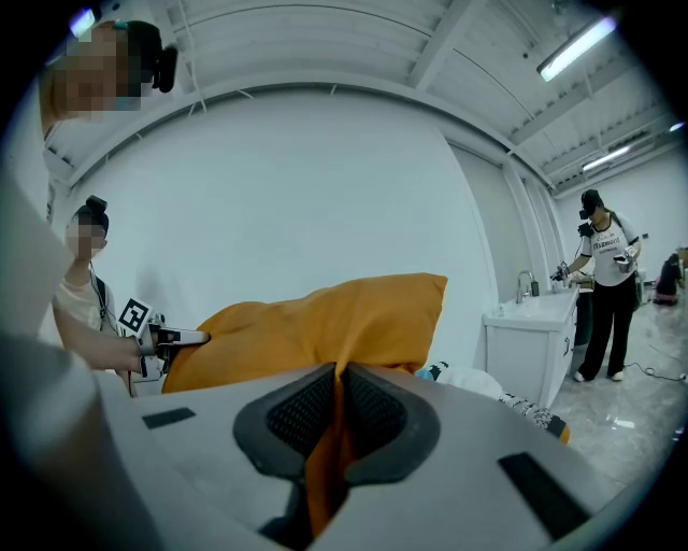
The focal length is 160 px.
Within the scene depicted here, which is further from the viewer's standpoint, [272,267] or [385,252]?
[385,252]

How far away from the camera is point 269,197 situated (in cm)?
67.7

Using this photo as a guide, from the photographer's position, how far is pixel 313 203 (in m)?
0.716

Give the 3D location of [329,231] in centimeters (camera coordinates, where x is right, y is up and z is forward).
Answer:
(-7.4, 20.8, 71.4)

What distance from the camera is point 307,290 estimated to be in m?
0.664

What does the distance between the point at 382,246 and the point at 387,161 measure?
0.568 m

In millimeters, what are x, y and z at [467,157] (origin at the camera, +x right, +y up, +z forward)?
(1393, 1386, 1350)

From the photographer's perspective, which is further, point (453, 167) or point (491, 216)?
point (491, 216)

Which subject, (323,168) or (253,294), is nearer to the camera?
(253,294)

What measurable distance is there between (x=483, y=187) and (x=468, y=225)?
3.273 ft

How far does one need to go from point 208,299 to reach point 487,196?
8.040 feet

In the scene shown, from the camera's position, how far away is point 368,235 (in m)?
0.751

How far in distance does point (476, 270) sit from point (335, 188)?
99.0 centimetres

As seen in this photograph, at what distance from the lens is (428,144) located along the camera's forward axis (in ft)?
3.185

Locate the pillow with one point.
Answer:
(324, 324)

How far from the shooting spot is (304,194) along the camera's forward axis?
2.342ft

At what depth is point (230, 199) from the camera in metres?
0.636

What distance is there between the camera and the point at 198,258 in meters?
0.575
